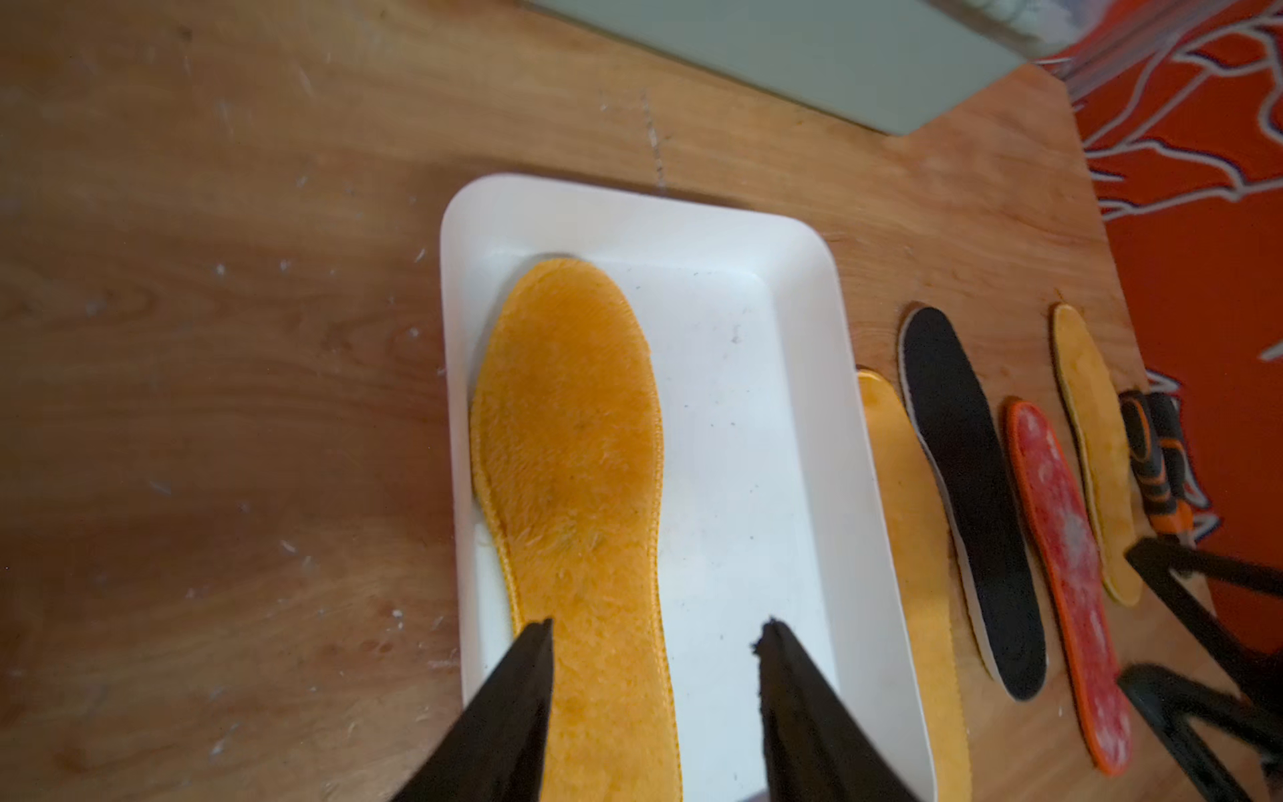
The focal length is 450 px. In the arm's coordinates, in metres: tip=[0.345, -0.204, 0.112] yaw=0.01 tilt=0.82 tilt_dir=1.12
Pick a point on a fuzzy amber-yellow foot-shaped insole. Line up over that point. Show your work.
Fuzzy amber-yellow foot-shaped insole: at (568, 436)
Where the gripper would land: (550, 584)
Offset right in the image ≈ 0.005 m
Offset up in the image ≈ 0.054 m
Image right, in the arm's axes = (cos(yaw), sin(yaw)) = (cos(0.01), sin(0.01)) = (1.000, 0.010)
Image up, in the arm's axes = (-sin(yaw), cos(yaw)) = (-0.010, 1.000)
Move = offset right × image right + offset up × image up = 0.005 × (1.000, 0.010) + 0.054 × (-0.010, 1.000) = (0.004, 0.054) m
Goal = tip + move = (0.345, -0.204) + (0.004, 0.054) = (0.349, -0.150) m
Length of the move = √(0.004² + 0.054²) = 0.054 m
Lined up before the move (within 0.02 m)? 0.054 ≥ 0.02, so no
